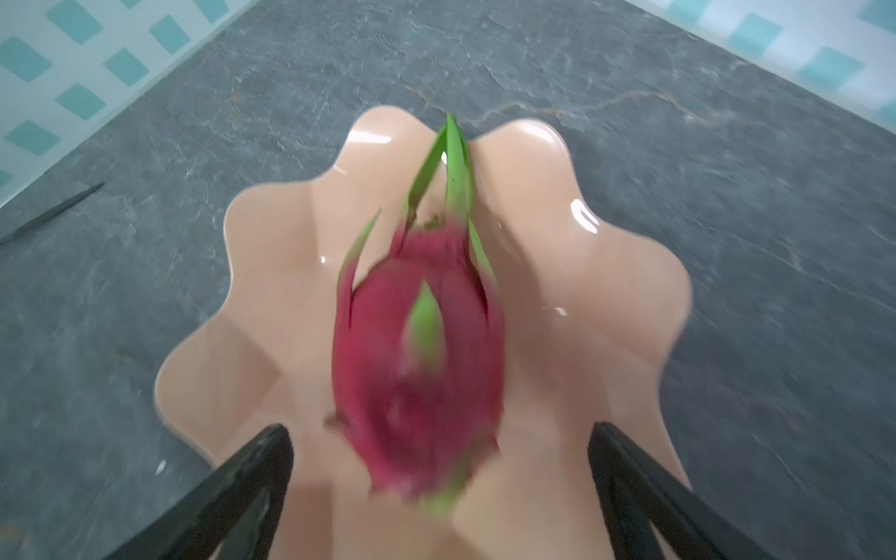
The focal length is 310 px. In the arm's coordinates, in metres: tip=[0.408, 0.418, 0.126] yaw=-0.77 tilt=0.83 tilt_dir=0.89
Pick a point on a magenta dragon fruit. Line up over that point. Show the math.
Magenta dragon fruit: at (416, 379)
Where the gripper would land: (445, 435)
Offset right in the image ≈ -0.010 m
Offset up in the image ≈ 0.019 m
Image right, in the arm's axes = (cos(yaw), sin(yaw)) = (cos(-0.77), sin(-0.77)) = (0.718, -0.696)
Image up, in the arm's axes = (-sin(yaw), cos(yaw)) = (0.696, 0.718)
Move = offset right · image right + offset up · image up = -0.010 · (0.718, -0.696) + 0.019 · (0.696, 0.718) = (0.006, 0.021) m
Target = tip + move = (0.408, 0.418) + (0.006, 0.021) = (0.414, 0.439) m
Distance to move = √(0.006² + 0.021²) = 0.022 m
Lined up already (within 0.02 m)? 0.022 ≥ 0.02, so no
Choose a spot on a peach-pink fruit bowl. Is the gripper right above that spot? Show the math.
Peach-pink fruit bowl: at (582, 271)
Where the gripper would land: (445, 435)
Offset right in the image ≈ 0.076 m
Offset up in the image ≈ 0.074 m
Image right, in the arm's axes = (cos(yaw), sin(yaw)) = (cos(-0.77), sin(-0.77)) = (0.718, -0.696)
Image up, in the arm's axes = (-sin(yaw), cos(yaw)) = (0.696, 0.718)
Move = offset right · image right + offset up · image up = 0.076 · (0.718, -0.696) + 0.074 · (0.696, 0.718) = (0.106, 0.000) m
Target = tip + move = (0.408, 0.418) + (0.106, 0.000) = (0.514, 0.418) m
Distance to move = √(0.106² + 0.000²) = 0.106 m
Lined up (within 0.02 m)? 0.106 ≥ 0.02, so no
